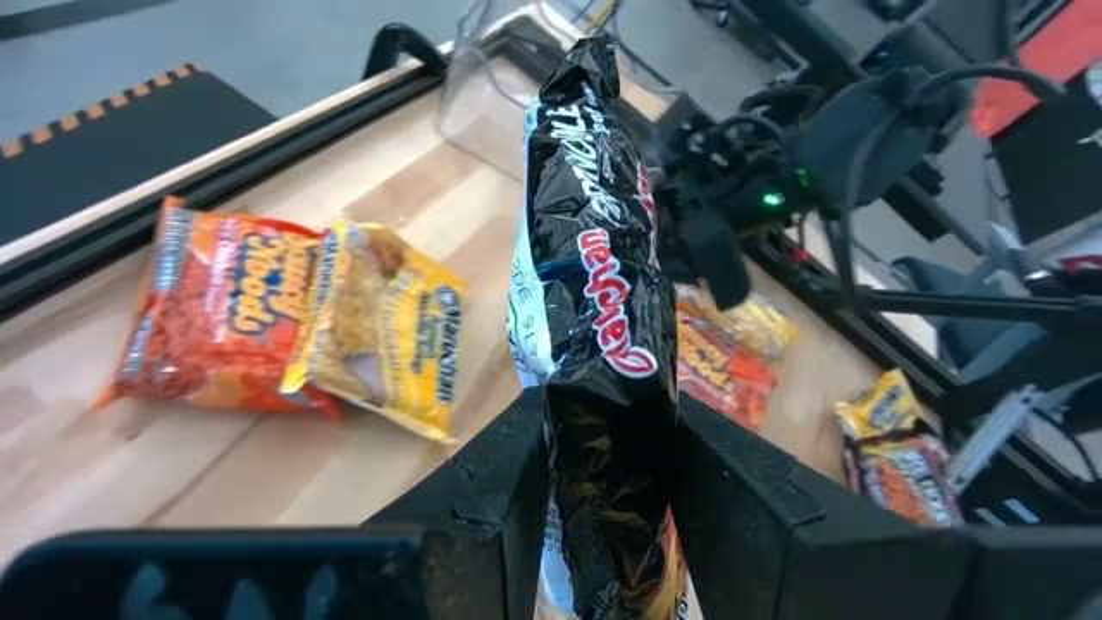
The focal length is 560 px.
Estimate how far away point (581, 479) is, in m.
0.096
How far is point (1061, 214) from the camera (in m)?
3.714
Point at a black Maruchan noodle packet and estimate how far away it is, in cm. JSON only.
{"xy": [591, 293], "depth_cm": 10.2}
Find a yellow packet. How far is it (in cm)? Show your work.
Position in the image: (376, 345)
Endpoints: (308, 303), (457, 347)
Size in the image = √((457 − 308)² + (347 − 303)²) = 155 px
True size ≈ 10.3 cm
Distance = focal length × true size ÷ size in the image = 560 × 10.3 ÷ 155 = 37.2 cm
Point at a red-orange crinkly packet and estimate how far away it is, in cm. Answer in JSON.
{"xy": [209, 350], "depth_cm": 31.2}
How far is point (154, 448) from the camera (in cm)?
30.3
